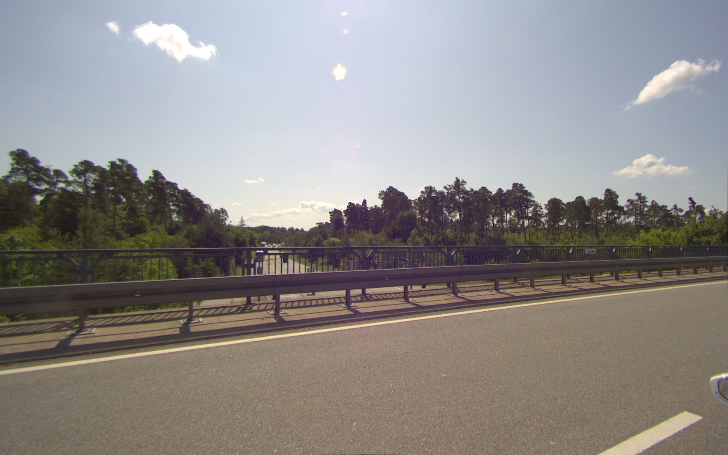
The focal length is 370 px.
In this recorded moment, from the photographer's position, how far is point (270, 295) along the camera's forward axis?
6251mm

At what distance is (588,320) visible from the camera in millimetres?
6275

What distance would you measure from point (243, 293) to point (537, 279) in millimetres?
8466

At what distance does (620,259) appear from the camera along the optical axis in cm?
1116

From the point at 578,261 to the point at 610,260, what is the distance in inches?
61.3

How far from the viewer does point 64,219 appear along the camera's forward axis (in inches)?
2488

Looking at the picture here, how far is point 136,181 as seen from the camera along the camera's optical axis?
70.9 metres

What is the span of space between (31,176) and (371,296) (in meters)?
84.9

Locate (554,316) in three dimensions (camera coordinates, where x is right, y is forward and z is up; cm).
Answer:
(327, 651, -143)

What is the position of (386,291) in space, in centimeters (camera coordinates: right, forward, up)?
(44, 843, -132)

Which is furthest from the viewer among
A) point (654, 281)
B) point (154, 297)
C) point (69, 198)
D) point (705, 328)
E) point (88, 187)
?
point (88, 187)

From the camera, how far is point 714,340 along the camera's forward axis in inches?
207

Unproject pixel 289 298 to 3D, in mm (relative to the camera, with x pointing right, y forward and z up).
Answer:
(-1542, 7426, -1305)

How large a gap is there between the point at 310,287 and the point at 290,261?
1.42 meters

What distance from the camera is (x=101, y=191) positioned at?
69.7 meters

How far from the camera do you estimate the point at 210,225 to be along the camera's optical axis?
76.9 m

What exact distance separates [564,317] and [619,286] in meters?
4.99

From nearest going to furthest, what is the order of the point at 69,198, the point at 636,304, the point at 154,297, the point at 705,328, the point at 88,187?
the point at 154,297
the point at 705,328
the point at 636,304
the point at 69,198
the point at 88,187

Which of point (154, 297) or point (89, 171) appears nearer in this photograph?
point (154, 297)

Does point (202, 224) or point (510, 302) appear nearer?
point (510, 302)

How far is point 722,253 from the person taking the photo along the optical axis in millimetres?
14706

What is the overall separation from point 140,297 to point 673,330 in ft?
25.7

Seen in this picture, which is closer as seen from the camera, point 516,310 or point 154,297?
point 154,297
